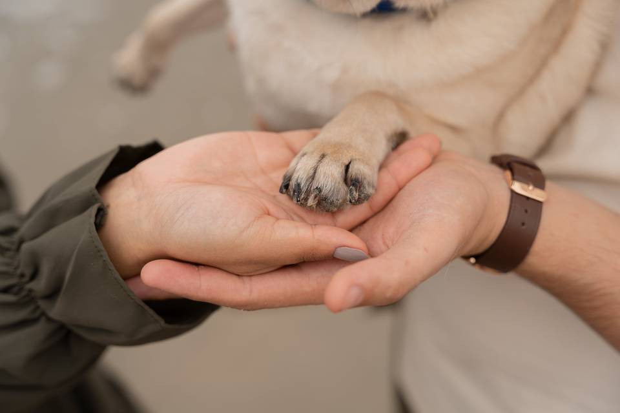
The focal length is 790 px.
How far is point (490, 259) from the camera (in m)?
0.382
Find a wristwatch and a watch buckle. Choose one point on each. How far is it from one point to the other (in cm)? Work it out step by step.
Wristwatch: pixel (517, 215), depth ≈ 37.6 cm
Watch buckle: pixel (525, 188), depth ≈ 38.0 cm
Gap in the image plane ≈ 1.4 cm
Depth gap = 38.0 − 37.6 = 0.4 cm
Straight-line distance = √(gap in the image plane² + depth gap²) = √(1.4² + 0.4²) = 1.5 cm
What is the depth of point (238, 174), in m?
0.378
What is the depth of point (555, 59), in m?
0.440
